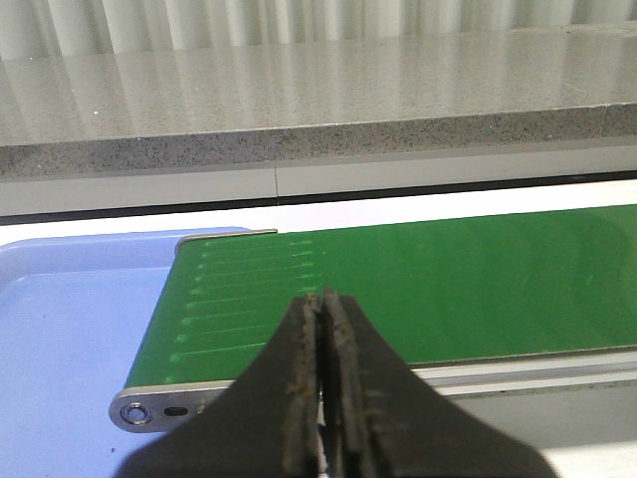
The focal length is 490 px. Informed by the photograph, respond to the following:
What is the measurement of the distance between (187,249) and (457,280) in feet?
0.639

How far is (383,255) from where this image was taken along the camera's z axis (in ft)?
1.119

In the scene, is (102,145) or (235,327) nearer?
(235,327)

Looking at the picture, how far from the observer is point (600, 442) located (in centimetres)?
28.3

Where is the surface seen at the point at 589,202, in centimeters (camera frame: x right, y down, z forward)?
(28.4, -1.5, 51.7)

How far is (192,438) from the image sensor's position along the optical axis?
0.063m

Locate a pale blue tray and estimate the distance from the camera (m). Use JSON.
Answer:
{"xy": [60, 330], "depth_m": 0.394}

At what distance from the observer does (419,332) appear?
0.270 m

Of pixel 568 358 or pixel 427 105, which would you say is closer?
pixel 568 358

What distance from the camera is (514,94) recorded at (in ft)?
1.948

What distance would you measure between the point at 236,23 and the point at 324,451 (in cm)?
106.0

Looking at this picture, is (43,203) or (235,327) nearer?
(235,327)

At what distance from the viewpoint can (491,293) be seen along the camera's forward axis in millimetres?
296

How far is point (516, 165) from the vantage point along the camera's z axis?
0.577 meters

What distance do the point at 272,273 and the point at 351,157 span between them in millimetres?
260

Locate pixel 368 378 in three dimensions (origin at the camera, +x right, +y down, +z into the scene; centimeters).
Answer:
(0.8, 2.6, 7.9)

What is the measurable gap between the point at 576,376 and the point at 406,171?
0.348 metres

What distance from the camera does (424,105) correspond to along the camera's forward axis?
57.8 centimetres
